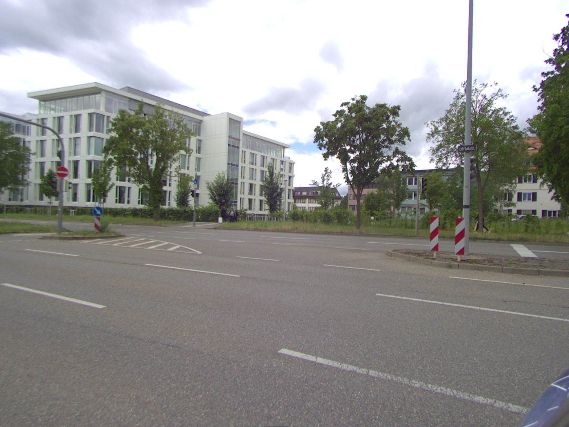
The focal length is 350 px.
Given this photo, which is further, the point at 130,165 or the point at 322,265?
the point at 130,165

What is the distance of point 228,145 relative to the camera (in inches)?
2657

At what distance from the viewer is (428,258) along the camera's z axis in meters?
10.4

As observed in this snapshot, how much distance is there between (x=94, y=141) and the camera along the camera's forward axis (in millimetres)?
53769

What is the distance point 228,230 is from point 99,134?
41.8 m

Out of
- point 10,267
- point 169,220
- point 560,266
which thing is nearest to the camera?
point 10,267

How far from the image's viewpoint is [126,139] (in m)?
30.2

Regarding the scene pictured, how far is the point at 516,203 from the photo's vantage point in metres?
57.2

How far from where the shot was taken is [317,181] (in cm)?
3794

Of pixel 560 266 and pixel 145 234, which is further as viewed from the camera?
pixel 145 234

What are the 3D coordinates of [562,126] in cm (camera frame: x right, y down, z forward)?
(1360, -407, 1743)

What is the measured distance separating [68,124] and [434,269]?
61.9m

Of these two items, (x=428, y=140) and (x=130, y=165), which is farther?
(x=130, y=165)

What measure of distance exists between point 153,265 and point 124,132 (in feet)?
82.7

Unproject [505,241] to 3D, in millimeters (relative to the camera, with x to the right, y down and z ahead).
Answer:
(10855, 1292, 17520)

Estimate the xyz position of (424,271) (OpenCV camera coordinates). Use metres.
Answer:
(3.40, 1.36, 8.66)

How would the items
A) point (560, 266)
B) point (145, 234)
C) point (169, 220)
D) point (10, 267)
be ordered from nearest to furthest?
point (10, 267) → point (560, 266) → point (145, 234) → point (169, 220)

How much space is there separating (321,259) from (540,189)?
225 ft

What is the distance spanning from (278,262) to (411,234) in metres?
12.3

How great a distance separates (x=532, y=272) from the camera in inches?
349

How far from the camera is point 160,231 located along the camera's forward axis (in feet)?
74.4

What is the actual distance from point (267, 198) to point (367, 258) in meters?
30.6

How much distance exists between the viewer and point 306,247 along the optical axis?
45.7ft
